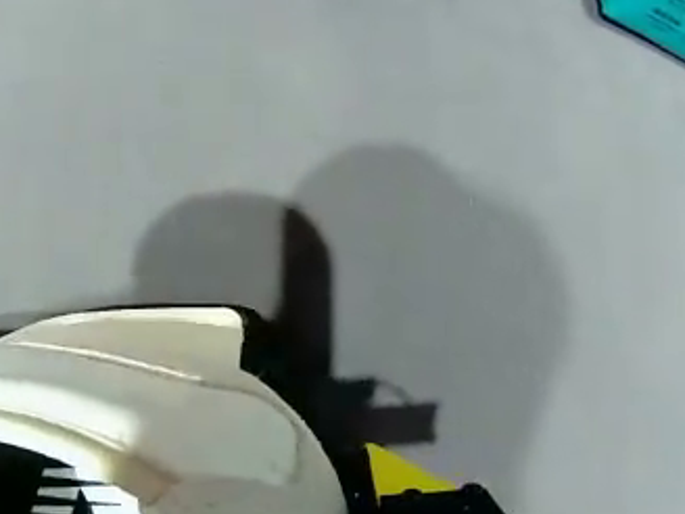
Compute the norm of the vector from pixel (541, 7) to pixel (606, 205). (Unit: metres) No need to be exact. approx. 0.10 m
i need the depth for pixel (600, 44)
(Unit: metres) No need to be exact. approx. 0.18 m
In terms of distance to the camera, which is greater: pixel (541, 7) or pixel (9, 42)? pixel (541, 7)
